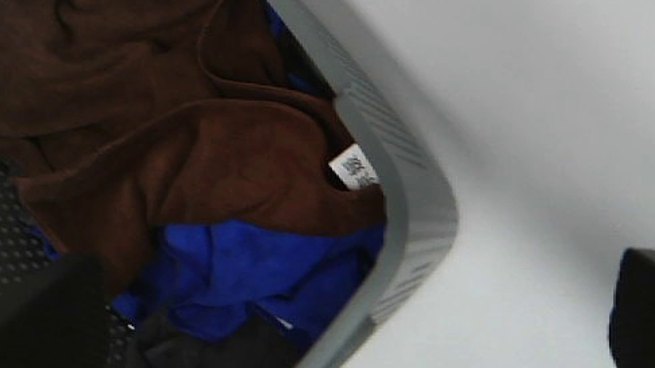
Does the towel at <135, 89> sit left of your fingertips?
yep

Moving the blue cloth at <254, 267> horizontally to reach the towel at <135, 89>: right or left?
left

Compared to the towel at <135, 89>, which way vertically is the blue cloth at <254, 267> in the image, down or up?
down

